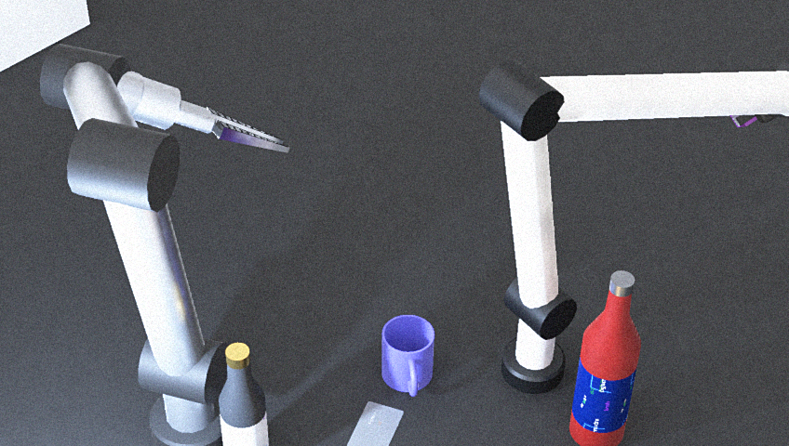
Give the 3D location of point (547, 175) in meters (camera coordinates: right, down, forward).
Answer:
(0.188, -0.059, 1.772)

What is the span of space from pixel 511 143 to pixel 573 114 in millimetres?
82

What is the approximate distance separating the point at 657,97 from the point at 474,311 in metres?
0.569

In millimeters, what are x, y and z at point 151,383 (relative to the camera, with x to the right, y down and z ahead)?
(-319, 210, 1888)

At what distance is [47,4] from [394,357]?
1.028m

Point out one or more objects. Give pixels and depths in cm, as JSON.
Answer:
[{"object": "bottle", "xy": [607, 370], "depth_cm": 187.4}]

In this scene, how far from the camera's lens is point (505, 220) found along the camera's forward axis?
232.4 cm

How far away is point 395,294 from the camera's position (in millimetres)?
2202

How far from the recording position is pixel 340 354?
2112 millimetres

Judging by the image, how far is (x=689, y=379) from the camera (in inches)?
82.10

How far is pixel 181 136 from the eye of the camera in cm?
246.7

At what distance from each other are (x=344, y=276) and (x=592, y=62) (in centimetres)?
70.5

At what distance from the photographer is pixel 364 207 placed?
2342mm

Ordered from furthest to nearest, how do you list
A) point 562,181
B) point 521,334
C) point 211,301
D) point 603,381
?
point 562,181
point 211,301
point 521,334
point 603,381

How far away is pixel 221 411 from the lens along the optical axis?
186.1 cm

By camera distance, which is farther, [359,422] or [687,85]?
[359,422]

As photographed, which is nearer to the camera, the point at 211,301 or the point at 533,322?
the point at 533,322

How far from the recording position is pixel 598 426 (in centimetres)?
195.2
